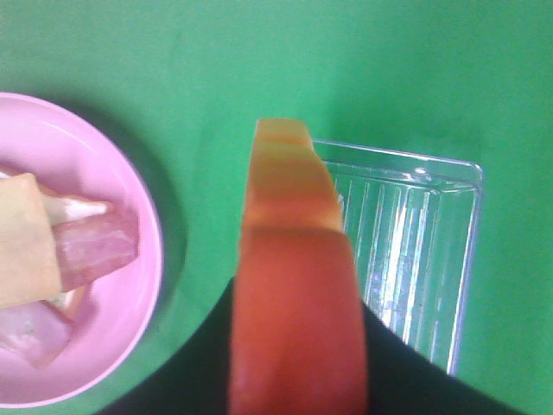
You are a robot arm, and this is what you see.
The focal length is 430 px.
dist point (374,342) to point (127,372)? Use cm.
29.3
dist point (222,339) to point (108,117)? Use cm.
26.8
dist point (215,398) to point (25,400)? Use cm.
30.1
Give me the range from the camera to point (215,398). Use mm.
65
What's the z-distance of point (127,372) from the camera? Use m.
0.323
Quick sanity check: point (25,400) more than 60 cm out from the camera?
no
